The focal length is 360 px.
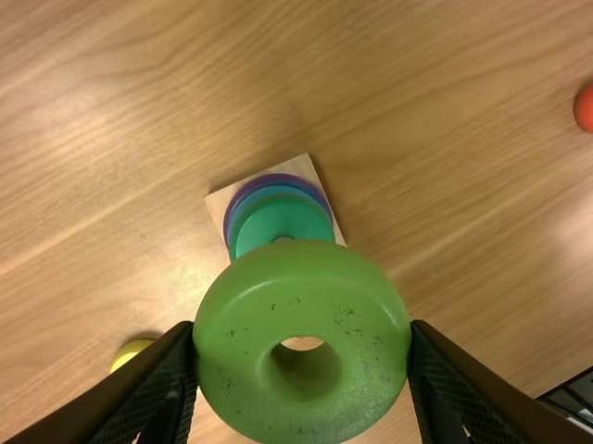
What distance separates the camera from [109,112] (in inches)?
10.41

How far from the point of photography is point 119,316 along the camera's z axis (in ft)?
0.95

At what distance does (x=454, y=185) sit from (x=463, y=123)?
51mm

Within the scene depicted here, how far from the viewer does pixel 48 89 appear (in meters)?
0.26

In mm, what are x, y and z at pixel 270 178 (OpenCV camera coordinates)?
(-20, -29, 248)

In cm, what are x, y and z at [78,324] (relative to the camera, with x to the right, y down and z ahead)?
(-17.7, 8.3, 28.7)

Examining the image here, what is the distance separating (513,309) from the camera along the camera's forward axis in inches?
12.84

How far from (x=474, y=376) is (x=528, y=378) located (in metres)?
0.35

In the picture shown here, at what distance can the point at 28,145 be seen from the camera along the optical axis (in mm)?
262

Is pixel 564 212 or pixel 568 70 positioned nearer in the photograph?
pixel 568 70

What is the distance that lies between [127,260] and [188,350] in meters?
0.23

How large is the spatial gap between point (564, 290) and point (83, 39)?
0.45 m

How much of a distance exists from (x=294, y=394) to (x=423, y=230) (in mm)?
246

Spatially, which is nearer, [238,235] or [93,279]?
[238,235]

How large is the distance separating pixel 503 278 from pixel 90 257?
1.139 ft

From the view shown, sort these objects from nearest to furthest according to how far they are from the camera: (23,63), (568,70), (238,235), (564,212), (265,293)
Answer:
(265,293) < (238,235) < (23,63) < (568,70) < (564,212)

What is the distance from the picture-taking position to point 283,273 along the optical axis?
0.250ft

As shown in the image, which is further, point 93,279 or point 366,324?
point 93,279

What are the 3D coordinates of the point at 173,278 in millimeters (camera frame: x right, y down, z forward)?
(-101, 47, 289)

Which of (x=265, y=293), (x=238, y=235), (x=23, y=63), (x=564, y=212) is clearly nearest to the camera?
(x=265, y=293)

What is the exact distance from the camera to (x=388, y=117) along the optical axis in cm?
28.6

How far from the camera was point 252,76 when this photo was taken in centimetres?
27.1

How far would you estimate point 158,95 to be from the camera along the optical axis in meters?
0.27
